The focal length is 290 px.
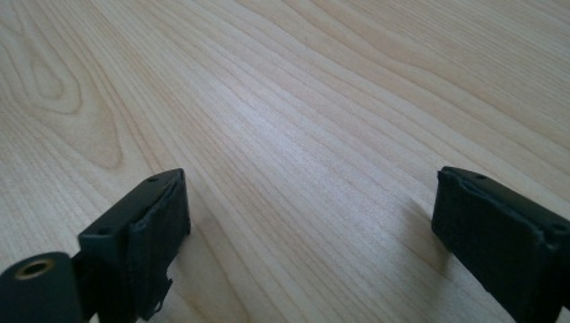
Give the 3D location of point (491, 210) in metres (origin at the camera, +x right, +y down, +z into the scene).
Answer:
(0.046, 0.011, 0.065)

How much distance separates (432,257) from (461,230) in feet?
0.08

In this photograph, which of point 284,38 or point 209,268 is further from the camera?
point 284,38

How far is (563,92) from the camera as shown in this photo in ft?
0.42

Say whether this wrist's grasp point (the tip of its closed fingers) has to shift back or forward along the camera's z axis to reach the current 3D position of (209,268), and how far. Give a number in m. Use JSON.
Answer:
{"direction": "back", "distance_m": 0.019}

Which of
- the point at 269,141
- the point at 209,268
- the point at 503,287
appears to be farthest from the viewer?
the point at 269,141

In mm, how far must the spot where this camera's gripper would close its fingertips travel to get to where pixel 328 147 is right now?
15

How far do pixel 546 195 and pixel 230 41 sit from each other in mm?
147

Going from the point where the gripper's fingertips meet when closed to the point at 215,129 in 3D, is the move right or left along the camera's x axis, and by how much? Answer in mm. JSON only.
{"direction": "left", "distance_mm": 37}

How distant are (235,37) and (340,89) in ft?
0.20

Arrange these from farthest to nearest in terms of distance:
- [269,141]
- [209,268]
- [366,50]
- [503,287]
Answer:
1. [366,50]
2. [269,141]
3. [209,268]
4. [503,287]

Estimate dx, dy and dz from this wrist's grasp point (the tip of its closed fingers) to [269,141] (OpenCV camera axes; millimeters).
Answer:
(-15, -14, 4)

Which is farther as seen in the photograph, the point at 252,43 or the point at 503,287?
the point at 252,43

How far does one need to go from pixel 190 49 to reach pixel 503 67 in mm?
149

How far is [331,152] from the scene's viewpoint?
11.4 cm

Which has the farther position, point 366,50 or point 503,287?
point 366,50

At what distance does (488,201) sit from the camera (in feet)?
0.21

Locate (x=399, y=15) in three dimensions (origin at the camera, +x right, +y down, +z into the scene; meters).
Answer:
(0.061, -0.077, 0.154)

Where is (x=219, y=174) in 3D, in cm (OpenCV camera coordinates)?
(-2.4, 0.5, 11.0)

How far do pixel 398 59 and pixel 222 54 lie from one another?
0.275 ft

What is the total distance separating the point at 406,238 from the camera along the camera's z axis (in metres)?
0.10

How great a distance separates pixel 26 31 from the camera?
14.7 centimetres

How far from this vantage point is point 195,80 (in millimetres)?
132

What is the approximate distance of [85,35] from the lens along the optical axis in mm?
146

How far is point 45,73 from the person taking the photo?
134mm

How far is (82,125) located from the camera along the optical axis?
0.392ft

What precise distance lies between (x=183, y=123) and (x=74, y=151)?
0.141 feet
